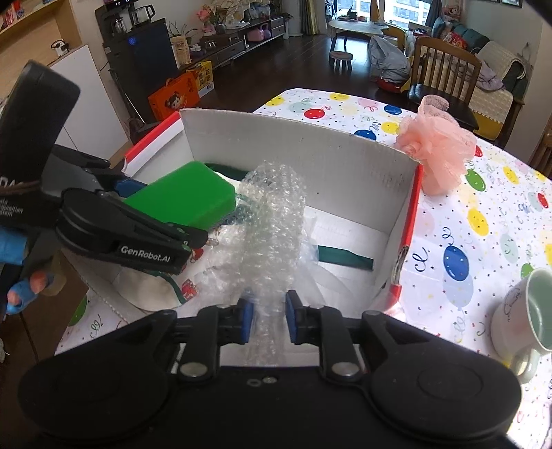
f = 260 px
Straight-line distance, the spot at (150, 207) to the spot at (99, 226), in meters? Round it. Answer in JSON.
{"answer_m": 0.10}
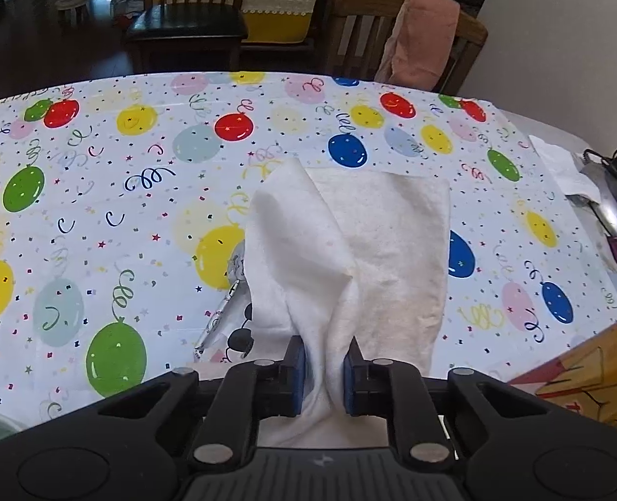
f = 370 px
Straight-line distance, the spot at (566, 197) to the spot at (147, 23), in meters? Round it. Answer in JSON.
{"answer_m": 1.35}
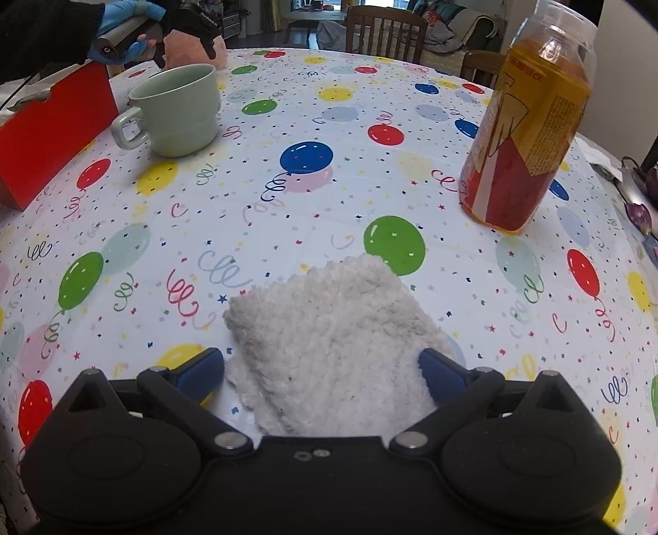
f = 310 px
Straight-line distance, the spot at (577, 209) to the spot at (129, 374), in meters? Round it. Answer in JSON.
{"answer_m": 0.41}
